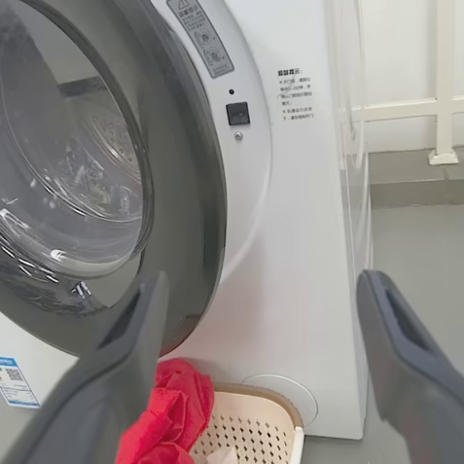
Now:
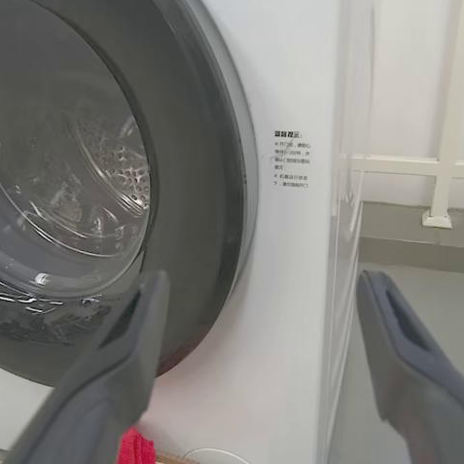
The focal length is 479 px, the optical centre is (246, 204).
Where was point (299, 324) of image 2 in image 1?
[323, 246]
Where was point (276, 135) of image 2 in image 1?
[279, 75]
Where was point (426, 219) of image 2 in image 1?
[433, 158]
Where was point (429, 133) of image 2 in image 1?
[425, 74]
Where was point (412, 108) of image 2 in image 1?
[405, 52]
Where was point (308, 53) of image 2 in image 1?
out of view
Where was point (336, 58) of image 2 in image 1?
out of view
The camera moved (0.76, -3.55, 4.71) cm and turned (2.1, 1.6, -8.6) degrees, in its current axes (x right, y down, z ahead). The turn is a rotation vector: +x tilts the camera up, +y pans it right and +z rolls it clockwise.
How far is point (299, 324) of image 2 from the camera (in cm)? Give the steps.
Match in image 1: (323, 246)
Lens distortion: small
Without the rotation = (323, 246) rotated by (-2.1, -1.6, 8.6) degrees = (301, 274)
Parallax in y = 274 - 324 = -50 px
Pixels from centre = 274 - 204 = 70 px
Depth = (focal length × move down - pixels from centre × move ahead) / parallax = (479 × (-3.55) - 70 × 4.71) / (-50) = (-1700.45 - 329.7) / (-50) = -2030.15 / (-50) = 40.6 cm
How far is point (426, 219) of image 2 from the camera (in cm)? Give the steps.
Match in image 1: (433, 158)
Lens distortion: small
Without the rotation = (433, 158) rotated by (-2.1, -1.6, 8.6) degrees = (421, 203)
Parallax in y = 203 - 219 = -16 px
Pixels from centre = 203 - 204 = -1 px
Depth = (focal length × move down - pixels from centre × move ahead) / parallax = (479 × (-3.55) - (-1) × 4.71) / (-16) = (-1700.45 - (-4.71)) / (-16) = -1695.74 / (-16) = 106.0 cm
